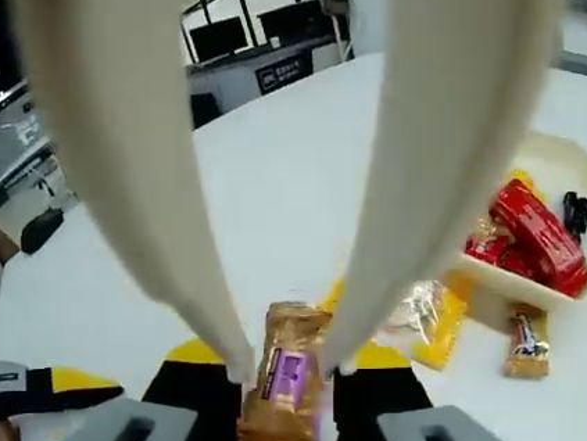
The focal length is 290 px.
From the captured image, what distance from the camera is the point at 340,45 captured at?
7.065 ft

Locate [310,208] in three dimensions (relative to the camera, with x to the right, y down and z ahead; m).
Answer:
(0.015, -0.010, 0.255)

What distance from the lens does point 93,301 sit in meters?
0.217

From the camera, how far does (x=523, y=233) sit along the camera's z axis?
0.425 ft

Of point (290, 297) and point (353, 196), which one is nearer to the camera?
point (290, 297)

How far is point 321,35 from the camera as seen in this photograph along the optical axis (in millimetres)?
2074

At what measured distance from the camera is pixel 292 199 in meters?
0.272

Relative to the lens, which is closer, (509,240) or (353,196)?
(509,240)

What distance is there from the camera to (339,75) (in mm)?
652

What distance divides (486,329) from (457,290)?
3.0 centimetres

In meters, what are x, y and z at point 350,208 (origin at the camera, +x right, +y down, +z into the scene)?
(0.047, -0.010, 0.242)

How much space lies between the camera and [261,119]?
1.621 feet

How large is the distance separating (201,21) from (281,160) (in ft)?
16.343

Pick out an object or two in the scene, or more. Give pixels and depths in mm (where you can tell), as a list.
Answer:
- purple label (287, 397)
- red packet (537, 226)
- small bar (523, 344)
- yellow packet (443, 323): 133 mm

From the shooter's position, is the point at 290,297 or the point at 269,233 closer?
the point at 290,297

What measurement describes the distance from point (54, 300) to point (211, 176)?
0.245m

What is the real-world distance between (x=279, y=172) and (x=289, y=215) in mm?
84

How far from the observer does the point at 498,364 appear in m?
0.111
